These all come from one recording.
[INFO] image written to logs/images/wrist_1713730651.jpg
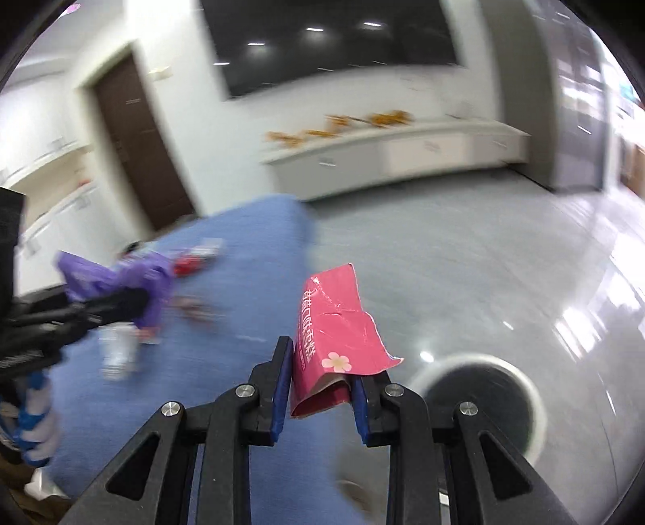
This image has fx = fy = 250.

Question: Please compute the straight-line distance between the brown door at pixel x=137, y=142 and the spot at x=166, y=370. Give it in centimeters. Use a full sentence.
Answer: Measured point to point, the brown door at pixel x=137, y=142 and the spot at x=166, y=370 are 249.3 centimetres apart.

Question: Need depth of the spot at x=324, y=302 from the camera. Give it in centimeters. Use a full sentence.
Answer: In camera coordinates, the spot at x=324, y=302 has a depth of 11.1 centimetres.

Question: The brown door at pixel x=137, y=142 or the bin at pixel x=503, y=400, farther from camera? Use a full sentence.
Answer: Looking at the brown door at pixel x=137, y=142 and the bin at pixel x=503, y=400, the one further back is the brown door.

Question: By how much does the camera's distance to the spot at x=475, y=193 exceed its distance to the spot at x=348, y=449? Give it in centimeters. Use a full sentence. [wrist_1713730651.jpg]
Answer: The camera's distance to the spot at x=475, y=193 is greater than its distance to the spot at x=348, y=449 by 74.2 centimetres.

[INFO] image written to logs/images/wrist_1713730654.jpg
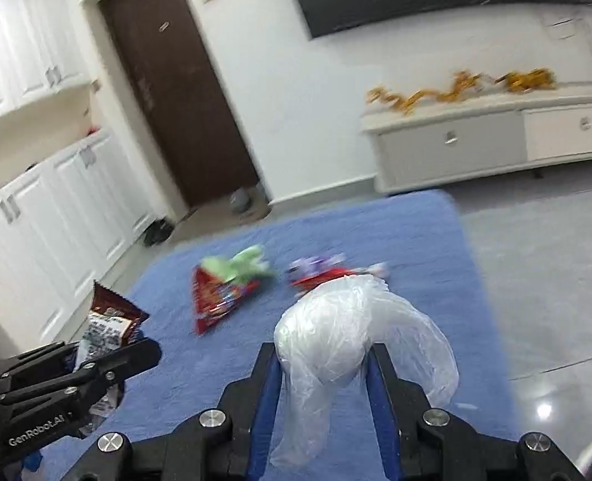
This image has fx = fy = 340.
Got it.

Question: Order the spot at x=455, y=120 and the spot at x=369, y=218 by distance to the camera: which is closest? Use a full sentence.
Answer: Of the two, the spot at x=455, y=120 and the spot at x=369, y=218, the one nearest the camera is the spot at x=369, y=218.

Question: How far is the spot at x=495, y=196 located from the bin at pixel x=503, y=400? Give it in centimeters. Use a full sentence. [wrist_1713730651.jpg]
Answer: As the crow flies, the spot at x=495, y=196 to the bin at pixel x=503, y=400 is 133.5 centimetres.

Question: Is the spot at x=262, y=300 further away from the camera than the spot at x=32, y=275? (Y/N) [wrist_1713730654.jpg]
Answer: N

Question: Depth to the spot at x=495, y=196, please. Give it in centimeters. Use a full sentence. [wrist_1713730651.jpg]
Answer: The picture puts the spot at x=495, y=196 at a depth of 115.8 centimetres.

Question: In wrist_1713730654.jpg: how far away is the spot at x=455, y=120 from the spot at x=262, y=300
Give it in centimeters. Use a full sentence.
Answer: The Euclidean distance from the spot at x=262, y=300 to the spot at x=455, y=120 measures 110.0 centimetres.

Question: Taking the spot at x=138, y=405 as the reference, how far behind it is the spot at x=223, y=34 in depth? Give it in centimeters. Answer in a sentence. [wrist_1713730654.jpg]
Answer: The depth of the spot at x=223, y=34 minus the depth of the spot at x=138, y=405 comes out to 106.2 centimetres.

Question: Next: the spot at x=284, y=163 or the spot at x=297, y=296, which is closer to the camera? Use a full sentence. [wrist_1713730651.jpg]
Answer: Between the spot at x=284, y=163 and the spot at x=297, y=296, the lens is nearest to the spot at x=297, y=296.

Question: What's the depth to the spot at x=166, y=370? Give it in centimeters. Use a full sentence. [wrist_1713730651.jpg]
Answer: By my estimate, the spot at x=166, y=370 is 21.2 centimetres from the camera.

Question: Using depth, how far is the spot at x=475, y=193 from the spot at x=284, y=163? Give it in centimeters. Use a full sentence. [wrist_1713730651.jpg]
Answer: The estimated distance from the spot at x=284, y=163 to the spot at x=475, y=193 is 113.5 centimetres.

